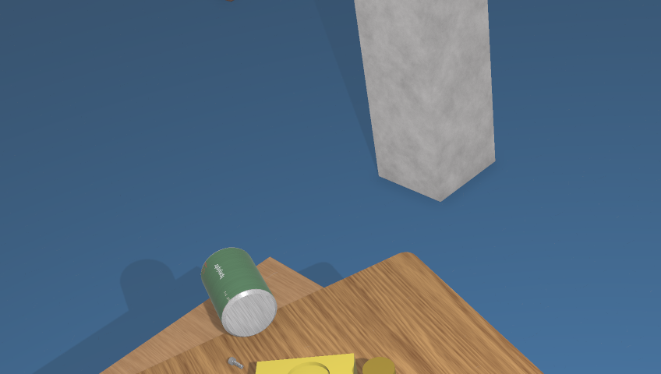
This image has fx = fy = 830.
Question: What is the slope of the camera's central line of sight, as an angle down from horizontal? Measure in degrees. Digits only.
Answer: 33

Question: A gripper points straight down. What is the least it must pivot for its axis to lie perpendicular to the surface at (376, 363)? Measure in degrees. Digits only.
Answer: 0

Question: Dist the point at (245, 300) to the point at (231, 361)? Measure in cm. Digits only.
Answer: 8

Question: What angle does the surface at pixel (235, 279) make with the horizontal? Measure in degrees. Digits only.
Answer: 2

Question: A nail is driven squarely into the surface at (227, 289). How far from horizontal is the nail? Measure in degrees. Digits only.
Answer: 64

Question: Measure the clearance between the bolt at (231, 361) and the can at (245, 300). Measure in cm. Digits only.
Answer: 3

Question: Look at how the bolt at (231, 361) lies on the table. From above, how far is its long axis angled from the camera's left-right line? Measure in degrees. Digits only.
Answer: 42

